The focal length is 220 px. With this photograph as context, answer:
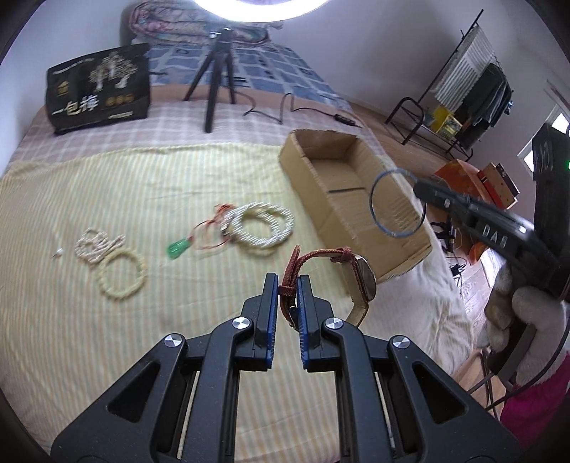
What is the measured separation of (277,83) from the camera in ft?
2.083

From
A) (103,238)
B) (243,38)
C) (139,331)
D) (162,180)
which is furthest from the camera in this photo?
(243,38)

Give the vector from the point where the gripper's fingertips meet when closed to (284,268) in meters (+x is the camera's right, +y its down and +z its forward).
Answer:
(-0.002, 0.018, 0.131)

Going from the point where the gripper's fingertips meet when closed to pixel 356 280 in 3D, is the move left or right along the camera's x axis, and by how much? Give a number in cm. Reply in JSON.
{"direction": "right", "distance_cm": 4.1}

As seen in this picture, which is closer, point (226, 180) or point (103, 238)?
point (103, 238)

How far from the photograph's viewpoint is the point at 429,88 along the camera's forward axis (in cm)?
128.7

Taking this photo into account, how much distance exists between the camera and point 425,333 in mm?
277

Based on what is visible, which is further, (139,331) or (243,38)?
(243,38)

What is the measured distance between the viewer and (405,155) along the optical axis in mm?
1506

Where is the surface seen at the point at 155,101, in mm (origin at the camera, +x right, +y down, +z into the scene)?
(-282, -268, 360)

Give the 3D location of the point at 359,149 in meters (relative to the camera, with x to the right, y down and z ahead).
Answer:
(0.146, -0.148, 0.398)

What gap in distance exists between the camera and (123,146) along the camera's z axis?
0.884ft

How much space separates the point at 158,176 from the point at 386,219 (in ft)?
1.259

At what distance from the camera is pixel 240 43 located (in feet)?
2.587

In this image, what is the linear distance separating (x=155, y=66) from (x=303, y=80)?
576 mm

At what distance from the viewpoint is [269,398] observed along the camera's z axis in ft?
0.569

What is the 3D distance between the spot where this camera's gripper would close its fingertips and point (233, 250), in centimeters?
13.6

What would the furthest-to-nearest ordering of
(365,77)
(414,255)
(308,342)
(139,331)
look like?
(365,77) > (414,255) > (139,331) > (308,342)

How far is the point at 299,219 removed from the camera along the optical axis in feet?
1.017

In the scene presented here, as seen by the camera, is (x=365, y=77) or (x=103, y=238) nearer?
(x=103, y=238)

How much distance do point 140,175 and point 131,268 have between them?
0.138 meters

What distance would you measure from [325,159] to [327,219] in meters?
0.179

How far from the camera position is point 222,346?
6.5 cm

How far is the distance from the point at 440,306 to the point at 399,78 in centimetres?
213.1

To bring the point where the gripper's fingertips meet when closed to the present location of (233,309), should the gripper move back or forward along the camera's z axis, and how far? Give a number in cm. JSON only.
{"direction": "forward", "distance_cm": 8.5}

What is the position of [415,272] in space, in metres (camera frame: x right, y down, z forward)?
(0.234, 0.086, 0.341)

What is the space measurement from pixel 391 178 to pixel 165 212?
0.366 m
